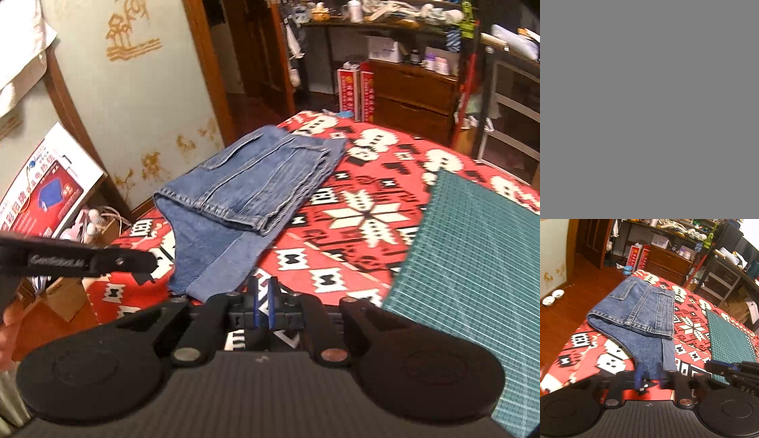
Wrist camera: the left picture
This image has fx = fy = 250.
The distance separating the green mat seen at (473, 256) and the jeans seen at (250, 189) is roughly 290 millimetres.
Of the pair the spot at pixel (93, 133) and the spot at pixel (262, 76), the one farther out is the spot at pixel (262, 76).
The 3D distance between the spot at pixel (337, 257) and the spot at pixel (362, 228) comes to 51 millimetres.
